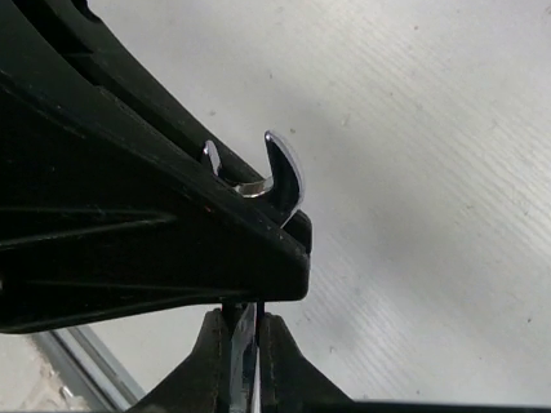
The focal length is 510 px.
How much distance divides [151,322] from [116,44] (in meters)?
0.224

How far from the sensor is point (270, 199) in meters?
0.123

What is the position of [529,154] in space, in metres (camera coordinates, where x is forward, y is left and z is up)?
(0.248, -0.120, 0.024)

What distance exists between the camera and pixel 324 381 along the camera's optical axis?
0.300 feet

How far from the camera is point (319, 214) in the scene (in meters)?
0.280

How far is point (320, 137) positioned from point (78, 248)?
0.607 feet

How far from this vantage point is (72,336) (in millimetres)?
333

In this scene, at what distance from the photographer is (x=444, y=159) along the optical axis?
0.260 meters

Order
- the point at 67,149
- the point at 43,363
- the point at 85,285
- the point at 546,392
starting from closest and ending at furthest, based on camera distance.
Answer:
the point at 67,149 → the point at 85,285 → the point at 546,392 → the point at 43,363

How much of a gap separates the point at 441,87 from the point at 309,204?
3.50 inches

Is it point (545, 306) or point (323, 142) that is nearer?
point (545, 306)

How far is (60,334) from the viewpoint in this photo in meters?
0.336

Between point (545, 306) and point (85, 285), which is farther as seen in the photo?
point (545, 306)

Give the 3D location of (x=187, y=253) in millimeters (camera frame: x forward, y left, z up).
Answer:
(115, 20, -11)

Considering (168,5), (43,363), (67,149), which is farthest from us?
(43,363)

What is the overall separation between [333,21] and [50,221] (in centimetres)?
21.0

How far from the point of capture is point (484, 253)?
0.833ft

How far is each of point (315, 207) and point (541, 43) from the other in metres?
0.131

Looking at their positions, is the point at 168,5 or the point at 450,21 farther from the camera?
the point at 168,5

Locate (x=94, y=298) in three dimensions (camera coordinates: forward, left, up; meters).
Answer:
(0.121, 0.044, -0.023)

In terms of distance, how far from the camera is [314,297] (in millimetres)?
281

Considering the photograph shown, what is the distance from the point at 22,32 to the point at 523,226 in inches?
9.05

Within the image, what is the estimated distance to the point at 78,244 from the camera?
114mm
